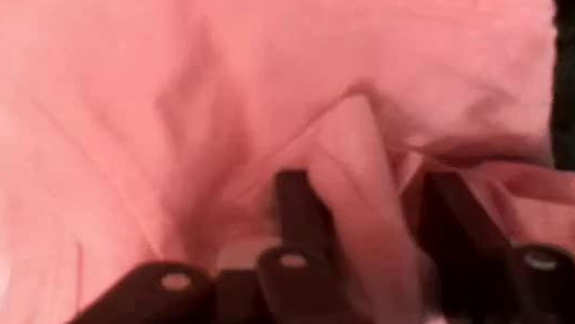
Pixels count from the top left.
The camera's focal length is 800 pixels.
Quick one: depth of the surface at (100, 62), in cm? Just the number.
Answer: 15.3
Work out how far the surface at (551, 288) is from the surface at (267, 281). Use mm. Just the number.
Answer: 40
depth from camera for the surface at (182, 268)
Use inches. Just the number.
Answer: 4.9
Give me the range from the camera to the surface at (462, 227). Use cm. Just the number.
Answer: 13.8
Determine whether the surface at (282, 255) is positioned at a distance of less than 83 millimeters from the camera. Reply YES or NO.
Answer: NO
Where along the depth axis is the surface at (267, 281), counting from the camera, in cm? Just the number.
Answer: 11.7
